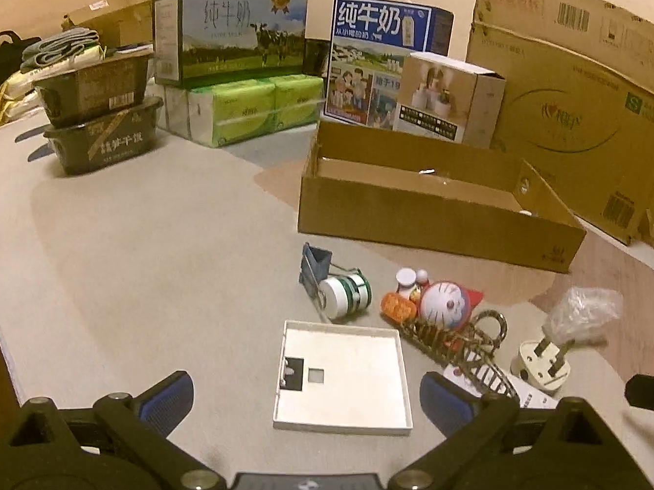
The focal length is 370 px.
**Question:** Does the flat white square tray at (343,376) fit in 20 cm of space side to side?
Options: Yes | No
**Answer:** Yes

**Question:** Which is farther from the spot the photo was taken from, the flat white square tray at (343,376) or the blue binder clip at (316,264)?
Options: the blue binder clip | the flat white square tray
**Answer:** the blue binder clip

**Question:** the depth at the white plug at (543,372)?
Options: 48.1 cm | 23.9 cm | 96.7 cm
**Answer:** 23.9 cm

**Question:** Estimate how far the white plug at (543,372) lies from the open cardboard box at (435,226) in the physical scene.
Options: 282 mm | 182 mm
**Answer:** 182 mm

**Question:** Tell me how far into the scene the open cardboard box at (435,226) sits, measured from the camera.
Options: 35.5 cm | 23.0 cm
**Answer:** 35.5 cm

